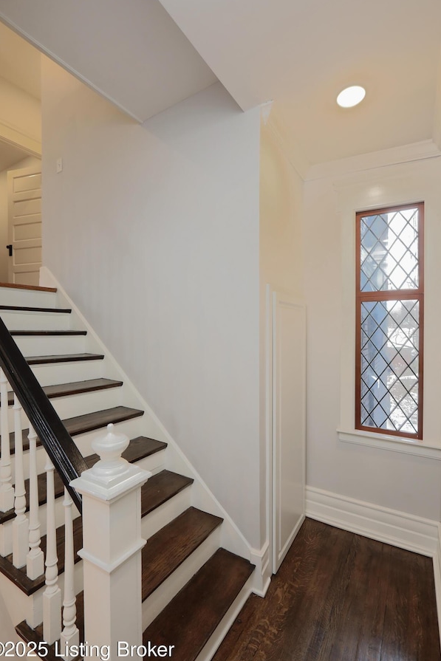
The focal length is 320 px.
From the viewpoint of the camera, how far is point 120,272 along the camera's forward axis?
2.34m

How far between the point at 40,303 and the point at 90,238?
0.70 metres

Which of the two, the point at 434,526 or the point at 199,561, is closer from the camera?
the point at 199,561

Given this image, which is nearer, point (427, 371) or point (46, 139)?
point (427, 371)

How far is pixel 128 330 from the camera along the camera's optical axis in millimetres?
2304

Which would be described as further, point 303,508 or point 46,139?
point 46,139

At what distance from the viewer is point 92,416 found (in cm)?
203

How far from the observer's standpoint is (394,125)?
1900 mm

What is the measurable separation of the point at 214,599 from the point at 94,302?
6.70 feet

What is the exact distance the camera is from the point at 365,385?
233 centimetres

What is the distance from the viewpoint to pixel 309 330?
96.7 inches

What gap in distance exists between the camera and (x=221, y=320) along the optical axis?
182 cm

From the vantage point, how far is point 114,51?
1.61 m

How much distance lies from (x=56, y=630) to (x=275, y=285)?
1730mm

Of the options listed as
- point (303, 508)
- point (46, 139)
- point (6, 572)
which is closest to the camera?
point (6, 572)

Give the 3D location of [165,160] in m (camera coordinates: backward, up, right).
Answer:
(-2.05, 1.08, -0.35)

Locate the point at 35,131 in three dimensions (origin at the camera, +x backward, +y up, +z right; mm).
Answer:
(-4083, 2520, -2352)

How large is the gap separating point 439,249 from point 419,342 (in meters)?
0.60

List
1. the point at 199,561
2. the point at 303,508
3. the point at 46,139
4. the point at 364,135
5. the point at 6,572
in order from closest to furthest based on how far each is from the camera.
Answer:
the point at 6,572, the point at 199,561, the point at 364,135, the point at 303,508, the point at 46,139

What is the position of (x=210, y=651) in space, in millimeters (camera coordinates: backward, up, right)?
(-1419, -1396, -42)

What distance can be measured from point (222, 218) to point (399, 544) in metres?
2.34

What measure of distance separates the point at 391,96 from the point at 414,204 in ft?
2.38

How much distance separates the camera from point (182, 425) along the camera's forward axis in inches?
79.6
